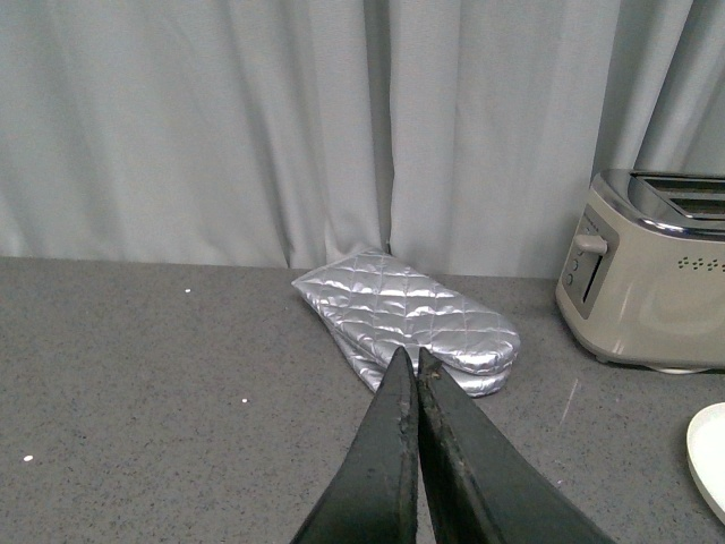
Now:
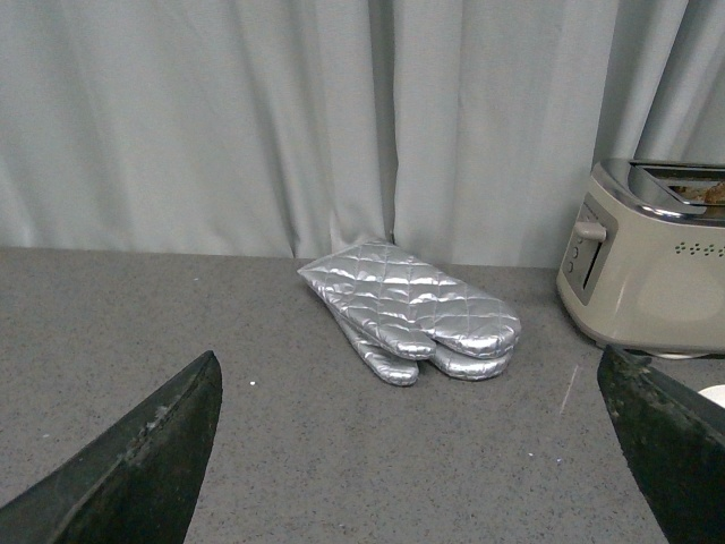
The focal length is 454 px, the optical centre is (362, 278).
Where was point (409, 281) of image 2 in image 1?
[406, 293]
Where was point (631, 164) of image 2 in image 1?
[632, 175]
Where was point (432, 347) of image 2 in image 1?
hidden
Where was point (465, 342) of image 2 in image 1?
[462, 358]
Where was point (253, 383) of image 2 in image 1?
[245, 401]
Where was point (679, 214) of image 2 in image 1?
[681, 228]
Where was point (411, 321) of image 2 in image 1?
[408, 335]
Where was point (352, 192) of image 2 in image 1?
[348, 201]
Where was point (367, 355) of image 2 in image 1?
[362, 371]
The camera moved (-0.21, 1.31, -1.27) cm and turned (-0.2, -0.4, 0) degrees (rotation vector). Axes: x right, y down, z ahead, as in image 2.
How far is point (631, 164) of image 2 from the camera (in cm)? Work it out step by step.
In image 1: (632, 175)
Lens distortion: small
Without the rotation = (632, 175) rotated by (0.2, 0.4, 0) degrees = (637, 173)
Shift in y = 173 - 164 = 9 px, too small to triangulate
Depth by eye ≈ 54.8 cm
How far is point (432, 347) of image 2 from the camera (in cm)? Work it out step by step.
In image 1: hidden, so can't triangulate
Depth by eye ≈ 46.4 cm
